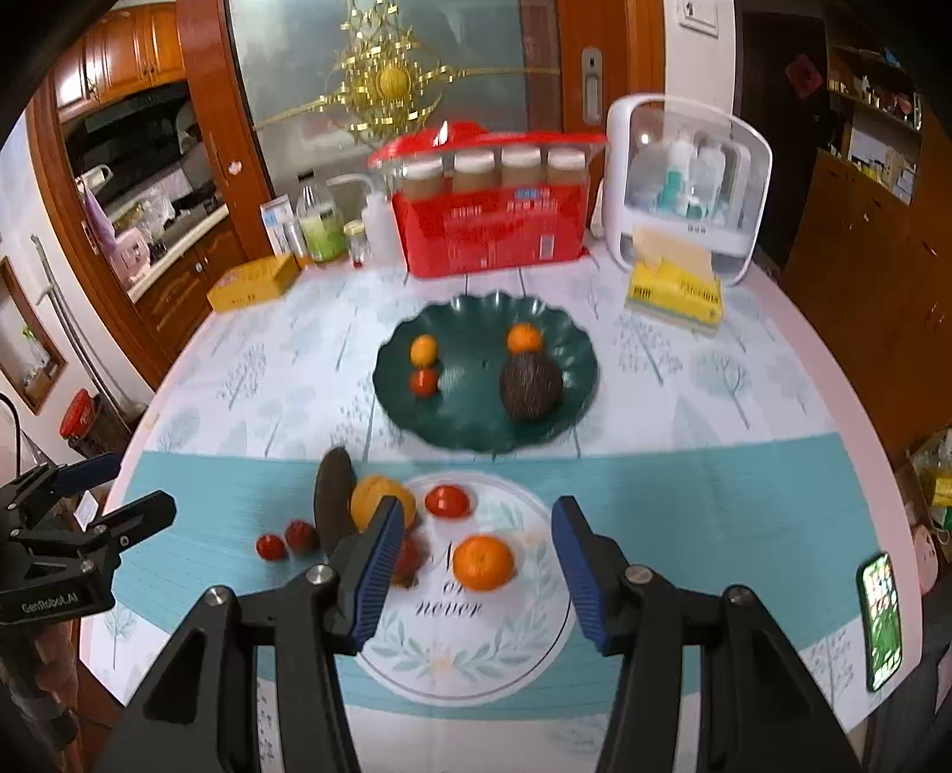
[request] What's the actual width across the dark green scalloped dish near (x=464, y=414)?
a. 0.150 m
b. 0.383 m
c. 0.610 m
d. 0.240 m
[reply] d.
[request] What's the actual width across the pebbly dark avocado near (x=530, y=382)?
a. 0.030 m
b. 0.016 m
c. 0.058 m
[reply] c.
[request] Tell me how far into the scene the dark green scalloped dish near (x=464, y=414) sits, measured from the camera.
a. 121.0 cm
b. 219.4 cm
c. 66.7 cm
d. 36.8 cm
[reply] d.
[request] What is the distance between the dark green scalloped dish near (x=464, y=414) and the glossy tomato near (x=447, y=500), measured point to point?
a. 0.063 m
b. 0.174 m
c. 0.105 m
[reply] c.
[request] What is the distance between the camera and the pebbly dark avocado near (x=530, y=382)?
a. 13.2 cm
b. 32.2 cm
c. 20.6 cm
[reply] b.
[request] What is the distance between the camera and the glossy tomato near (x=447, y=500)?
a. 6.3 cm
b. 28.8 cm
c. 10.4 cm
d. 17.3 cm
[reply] b.
